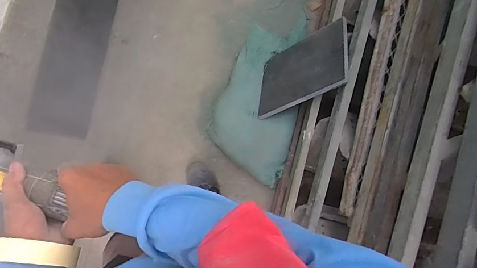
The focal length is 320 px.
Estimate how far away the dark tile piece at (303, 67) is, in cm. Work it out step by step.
Endpoints: (344, 17), (259, 119)
Physical size ≈ 46.7 cm
Size in the image = √((344 - 259)² + (119 - 17)²) = 133 px
Depth = focal length · physical size / size in the image = 320 · 46.7 / 133 = 112.4 cm
